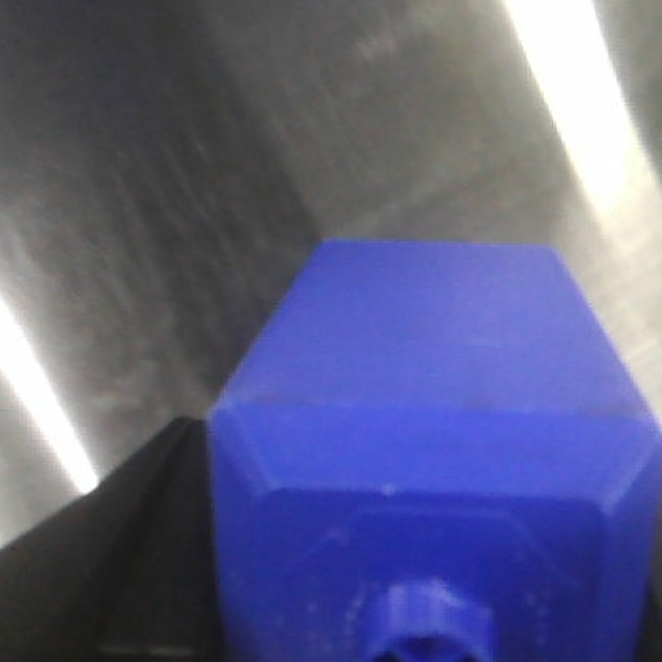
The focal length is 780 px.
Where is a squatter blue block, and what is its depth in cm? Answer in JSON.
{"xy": [437, 442], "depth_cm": 7.9}
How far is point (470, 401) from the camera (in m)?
0.08
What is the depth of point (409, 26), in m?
0.22
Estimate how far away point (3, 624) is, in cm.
6.5
